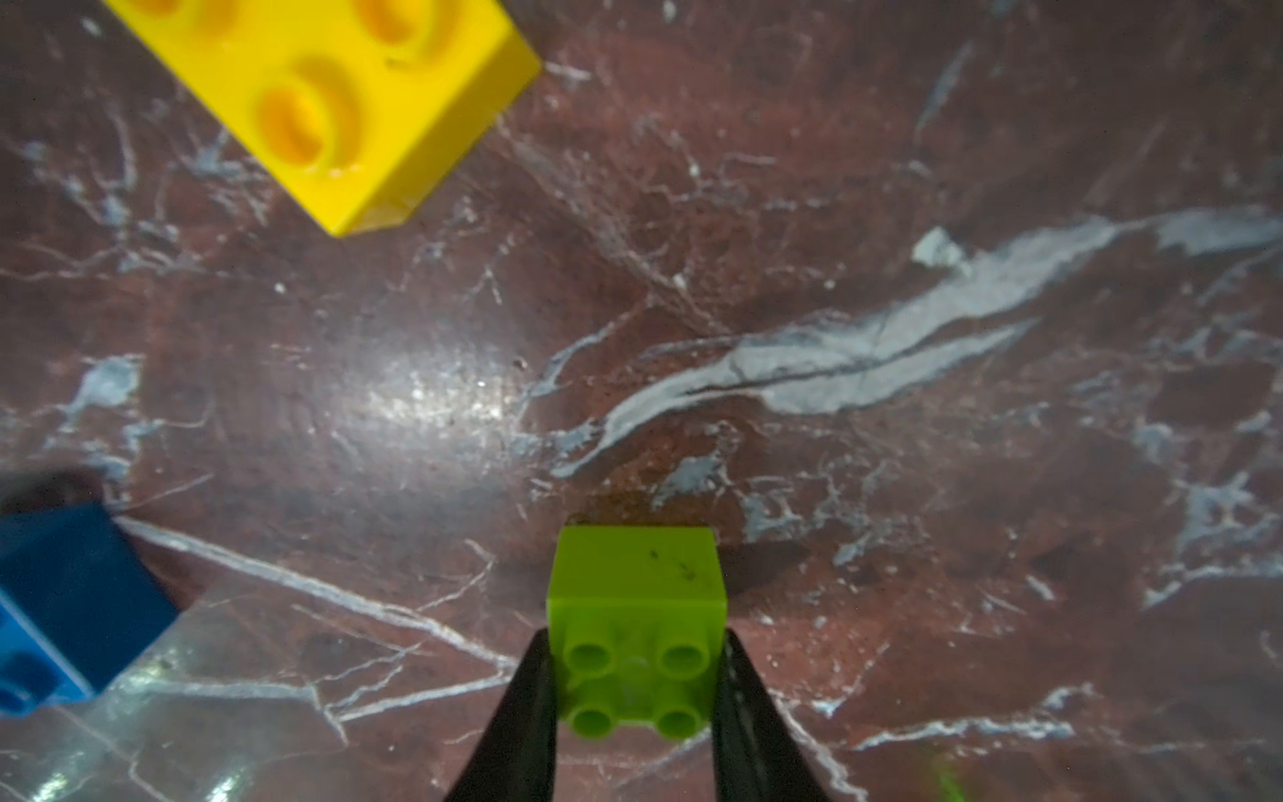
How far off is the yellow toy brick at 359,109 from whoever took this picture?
2.0 inches.
